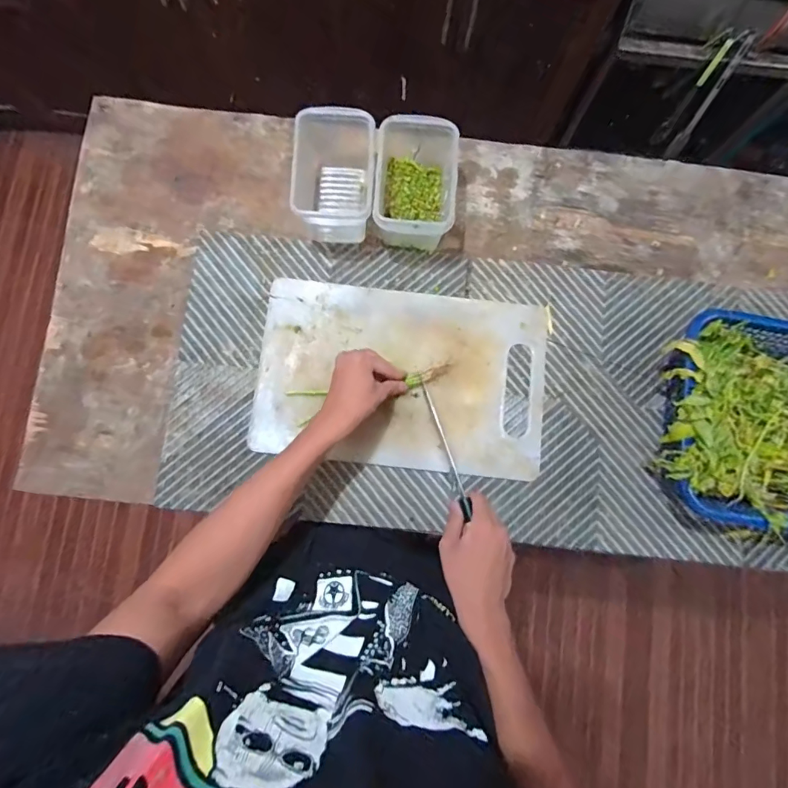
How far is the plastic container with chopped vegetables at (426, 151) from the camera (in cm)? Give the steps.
Opposite edges: (419, 115), (411, 247)
Physical size ≈ 18.6 cm
Size in the image = √((419 − 411)² + (247 − 115)²) = 132 px
Focal length ≈ 450 px
Distance from the camera = focal length × physical size / size in the image = 450 × 18.6 / 132 = 63.4 cm
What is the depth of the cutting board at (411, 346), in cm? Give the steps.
Opposite edges: (258, 364), (543, 397)
Physical size ≈ 40.3 cm
Size in the image = √((543 − 258)² + (397 − 364)²) = 287 px
Distance from the camera = focal length × physical size / size in the image = 450 × 40.3 / 287 = 63.2 cm
